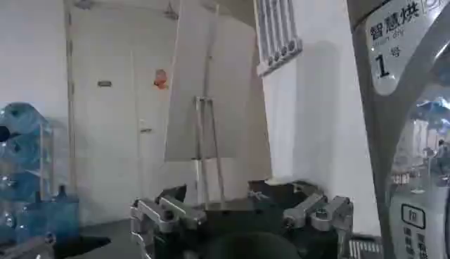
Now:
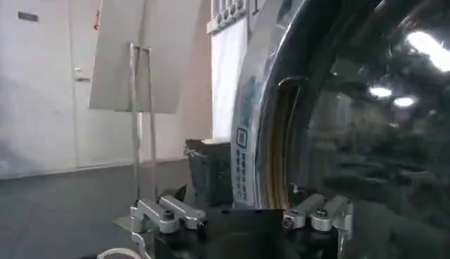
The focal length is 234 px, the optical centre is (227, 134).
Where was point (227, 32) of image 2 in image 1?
[279, 72]
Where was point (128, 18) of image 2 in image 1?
[193, 76]
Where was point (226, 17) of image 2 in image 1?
[277, 58]
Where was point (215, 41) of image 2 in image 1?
[265, 82]
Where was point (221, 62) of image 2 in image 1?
[275, 101]
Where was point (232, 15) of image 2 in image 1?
[283, 56]
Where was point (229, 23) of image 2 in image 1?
[280, 64]
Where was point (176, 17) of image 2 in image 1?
[233, 67]
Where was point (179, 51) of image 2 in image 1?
[238, 97]
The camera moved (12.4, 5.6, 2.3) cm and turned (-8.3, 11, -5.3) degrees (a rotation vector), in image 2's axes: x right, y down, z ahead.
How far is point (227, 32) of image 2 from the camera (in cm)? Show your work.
Match in image 1: (279, 72)
Lens distortion: small
With the camera's turn undone = (279, 72) rotated by (8.3, -11, 5.3) degrees = (242, 39)
Shift in x = 242 - 227 = 15 px
Pixels from centre = 242 - 227 = 15 px
Depth = (focal length × move right - pixels from centre × move ahead) / shift = (234 × 12.4 - 15 × 2.3) / 15 = (2901.6 - 34.5) / 15 = 2867.1 / 15 = 191.1 cm
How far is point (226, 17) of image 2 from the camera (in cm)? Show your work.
Match in image 1: (277, 58)
Lens distortion: small
With the camera's turn undone = (277, 58) rotated by (8.3, -11, 5.3) degrees = (241, 24)
Shift in x = 241 - 226 = 15 px
Pixels from centre = 241 - 227 = 14 px
Depth = (focal length × move right - pixels from centre × move ahead) / shift = (234 × 12.4 - 14 × 2.3) / 15 = (2901.6 - 32.2) / 15 = 2869.4 / 15 = 191.3 cm
